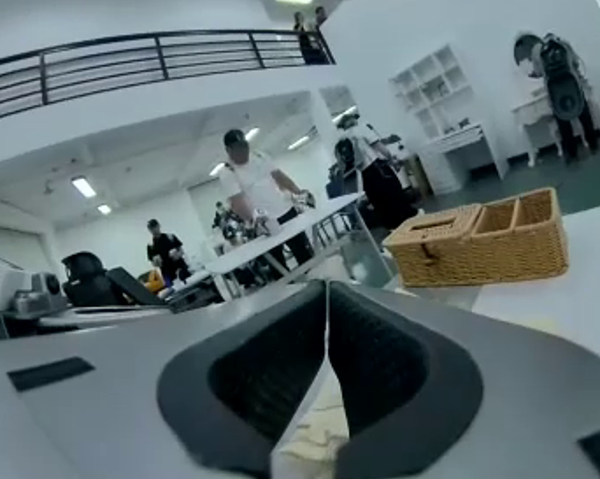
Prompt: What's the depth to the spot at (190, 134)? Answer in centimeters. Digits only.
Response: 377.3

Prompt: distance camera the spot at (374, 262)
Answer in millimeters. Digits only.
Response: 2521

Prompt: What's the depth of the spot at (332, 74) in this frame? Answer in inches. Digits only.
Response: 158.1

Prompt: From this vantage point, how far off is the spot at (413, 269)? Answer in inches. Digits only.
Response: 19.3

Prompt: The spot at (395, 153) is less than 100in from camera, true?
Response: No.

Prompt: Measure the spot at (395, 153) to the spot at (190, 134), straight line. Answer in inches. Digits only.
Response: 126.4

